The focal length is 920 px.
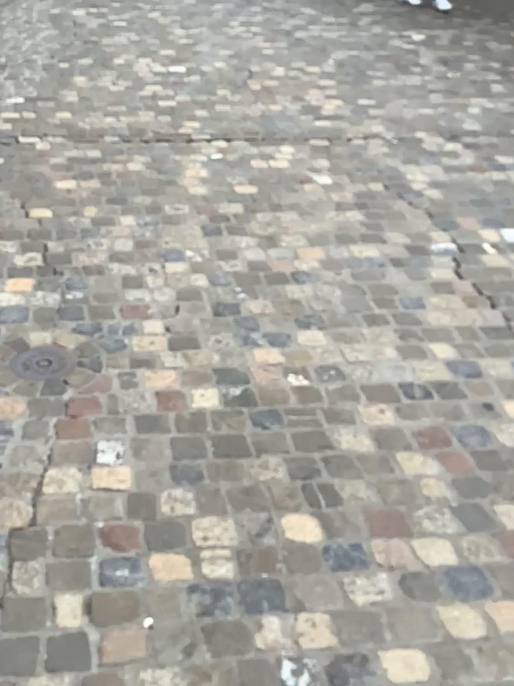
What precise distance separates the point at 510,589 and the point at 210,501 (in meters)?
0.69

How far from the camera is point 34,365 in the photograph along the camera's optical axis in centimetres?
264

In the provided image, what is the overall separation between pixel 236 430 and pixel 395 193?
6.20 ft

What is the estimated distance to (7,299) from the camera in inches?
116

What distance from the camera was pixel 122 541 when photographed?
208 cm

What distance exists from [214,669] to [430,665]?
1.40ft

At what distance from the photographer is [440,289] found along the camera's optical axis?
3261 millimetres

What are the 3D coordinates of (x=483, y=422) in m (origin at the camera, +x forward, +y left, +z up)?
(2.62, -0.63, -0.22)

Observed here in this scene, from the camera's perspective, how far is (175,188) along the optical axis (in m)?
3.87

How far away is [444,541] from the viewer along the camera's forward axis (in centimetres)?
220

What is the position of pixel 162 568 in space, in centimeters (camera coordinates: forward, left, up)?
(203, 21, -48)

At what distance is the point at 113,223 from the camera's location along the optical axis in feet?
11.6

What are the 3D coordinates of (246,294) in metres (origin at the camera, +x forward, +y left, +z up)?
(3.11, 0.04, 0.16)

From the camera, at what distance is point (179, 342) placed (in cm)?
281

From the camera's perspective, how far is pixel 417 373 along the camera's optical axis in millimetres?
2796

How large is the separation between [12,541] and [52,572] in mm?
132
